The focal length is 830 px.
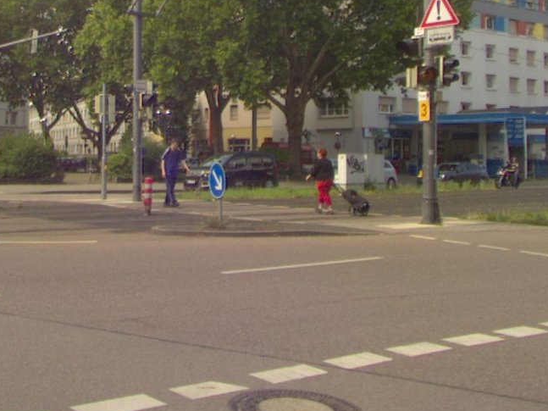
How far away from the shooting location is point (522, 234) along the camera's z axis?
54.7 feet

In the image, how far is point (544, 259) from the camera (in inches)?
524

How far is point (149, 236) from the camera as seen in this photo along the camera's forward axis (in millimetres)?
13754

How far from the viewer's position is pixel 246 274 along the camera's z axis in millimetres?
10439

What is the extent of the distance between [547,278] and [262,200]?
49.1 feet

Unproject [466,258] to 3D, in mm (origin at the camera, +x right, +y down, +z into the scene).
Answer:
(2686, 707, 12946)

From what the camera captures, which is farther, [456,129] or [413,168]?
[456,129]

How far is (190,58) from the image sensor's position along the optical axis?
2092 inches

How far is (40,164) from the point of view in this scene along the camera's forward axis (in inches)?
1560

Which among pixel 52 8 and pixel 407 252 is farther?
pixel 52 8

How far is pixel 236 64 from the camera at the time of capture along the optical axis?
47.0 m

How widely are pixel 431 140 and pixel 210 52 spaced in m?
36.9

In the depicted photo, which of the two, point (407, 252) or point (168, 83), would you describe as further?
point (168, 83)

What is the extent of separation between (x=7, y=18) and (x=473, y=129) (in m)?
45.1

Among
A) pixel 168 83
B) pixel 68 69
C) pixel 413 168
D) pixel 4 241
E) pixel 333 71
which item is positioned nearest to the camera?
pixel 4 241

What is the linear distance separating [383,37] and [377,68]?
279 cm

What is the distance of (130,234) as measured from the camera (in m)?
14.0

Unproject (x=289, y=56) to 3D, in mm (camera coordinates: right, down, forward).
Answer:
(893, -8902, 52343)

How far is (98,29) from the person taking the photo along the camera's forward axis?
56.9 m

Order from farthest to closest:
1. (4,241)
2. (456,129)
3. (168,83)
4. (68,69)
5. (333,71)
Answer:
(456,129), (68,69), (333,71), (168,83), (4,241)

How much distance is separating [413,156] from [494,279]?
219 ft

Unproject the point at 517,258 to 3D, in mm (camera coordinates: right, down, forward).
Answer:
(3483, 694, 13354)

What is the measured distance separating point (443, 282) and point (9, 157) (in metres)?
31.8
